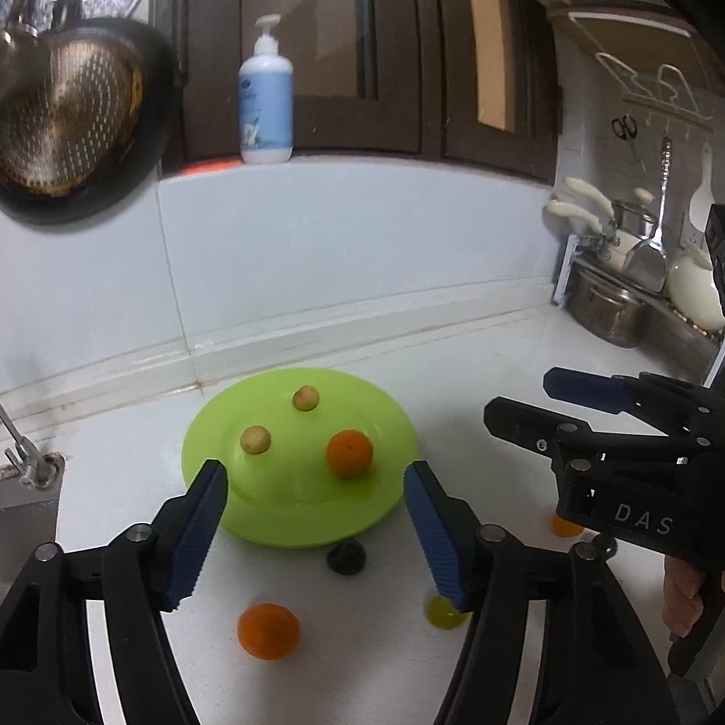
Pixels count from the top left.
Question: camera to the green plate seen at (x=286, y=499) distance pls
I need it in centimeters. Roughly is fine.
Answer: I'd estimate 27 centimeters.

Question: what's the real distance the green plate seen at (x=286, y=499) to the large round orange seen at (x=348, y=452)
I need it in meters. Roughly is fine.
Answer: I get 0.07 meters.

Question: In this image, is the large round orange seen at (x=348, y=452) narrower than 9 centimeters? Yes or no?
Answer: Yes

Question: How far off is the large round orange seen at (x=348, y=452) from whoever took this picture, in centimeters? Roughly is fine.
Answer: I'd say 28 centimeters.

